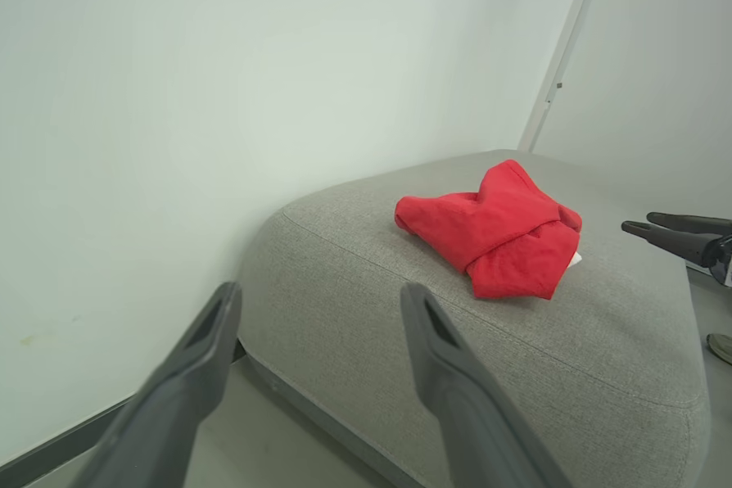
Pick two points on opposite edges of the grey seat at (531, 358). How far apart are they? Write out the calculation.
True span ≈ 51.6 cm
Edge pixels: (319, 191), (692, 485)
Apparent span = sqrt((692 - 319)^2 + (485 - 191)^2) = 475 px
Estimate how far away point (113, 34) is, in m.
0.342
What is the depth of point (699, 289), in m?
1.468
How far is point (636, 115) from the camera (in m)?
1.289
